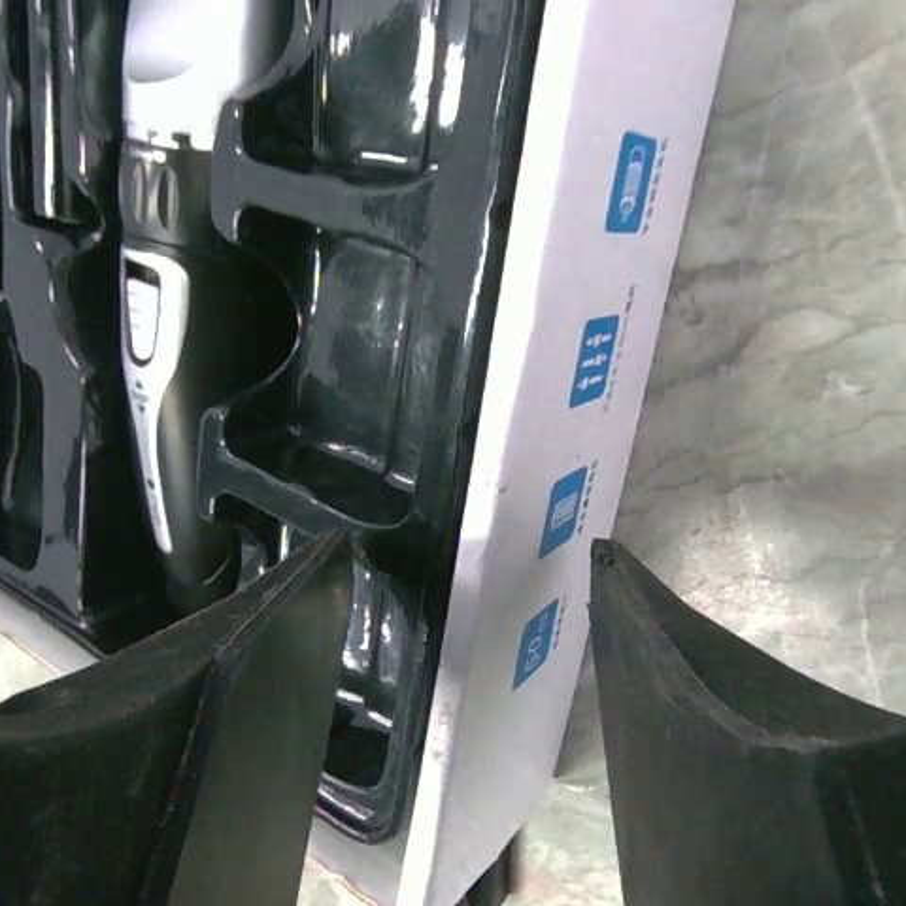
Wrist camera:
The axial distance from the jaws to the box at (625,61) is 4 centimetres.
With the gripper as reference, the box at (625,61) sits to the right.
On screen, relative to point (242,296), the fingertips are lower.
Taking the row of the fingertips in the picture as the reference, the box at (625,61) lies above it.
